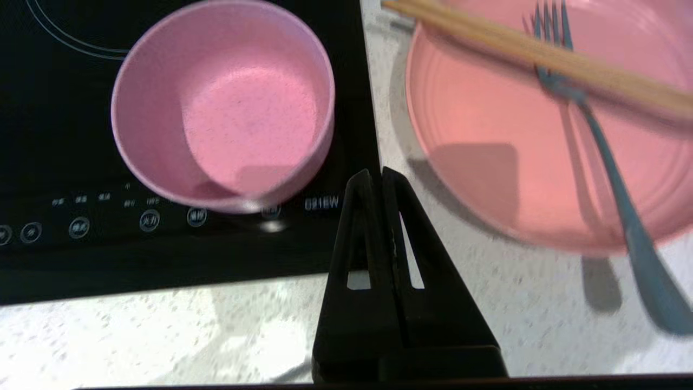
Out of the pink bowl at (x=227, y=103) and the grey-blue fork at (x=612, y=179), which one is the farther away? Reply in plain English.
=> The pink bowl is more distant.
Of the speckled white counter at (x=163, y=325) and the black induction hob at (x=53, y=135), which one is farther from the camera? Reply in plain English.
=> the black induction hob
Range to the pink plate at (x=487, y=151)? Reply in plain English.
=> About 20.8 cm.
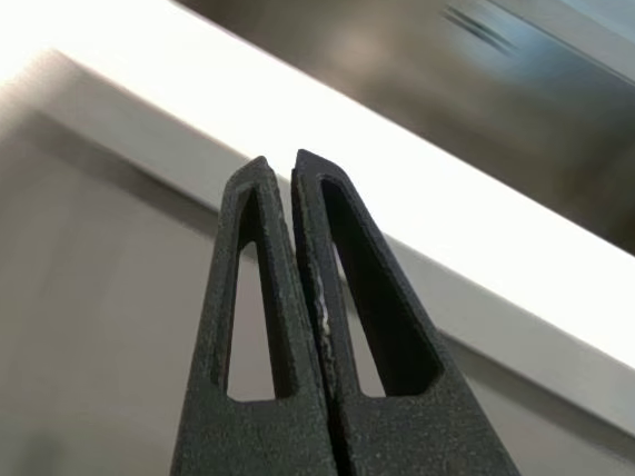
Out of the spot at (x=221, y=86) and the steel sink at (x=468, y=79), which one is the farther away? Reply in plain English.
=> The steel sink at (x=468, y=79) is more distant.
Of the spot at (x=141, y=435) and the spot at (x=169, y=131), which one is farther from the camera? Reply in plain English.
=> the spot at (x=141, y=435)
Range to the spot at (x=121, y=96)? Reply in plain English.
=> About 37.1 cm.
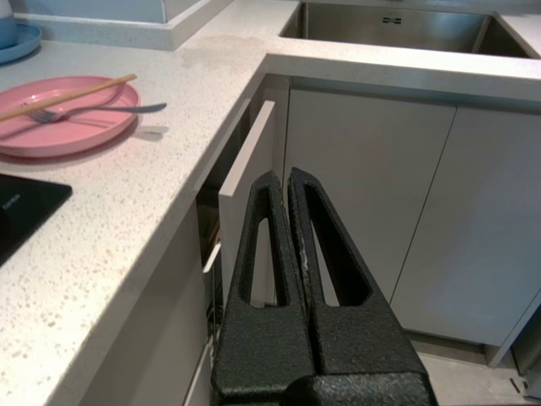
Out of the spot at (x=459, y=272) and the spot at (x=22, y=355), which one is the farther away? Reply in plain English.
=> The spot at (x=459, y=272) is more distant.
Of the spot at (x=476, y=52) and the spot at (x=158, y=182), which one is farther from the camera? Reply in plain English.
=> the spot at (x=476, y=52)
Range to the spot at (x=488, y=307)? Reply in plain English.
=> About 108.5 cm.
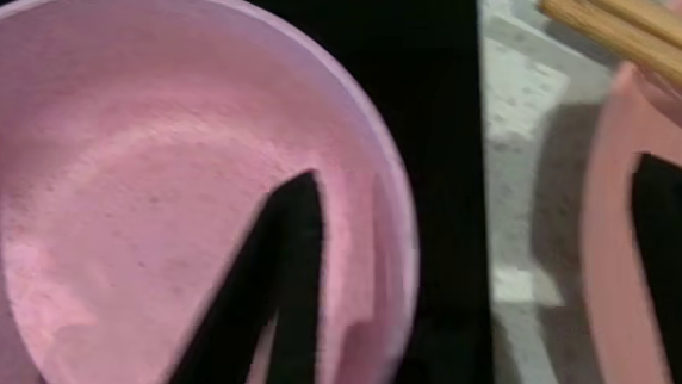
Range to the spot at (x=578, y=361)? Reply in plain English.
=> About 19.1 cm.
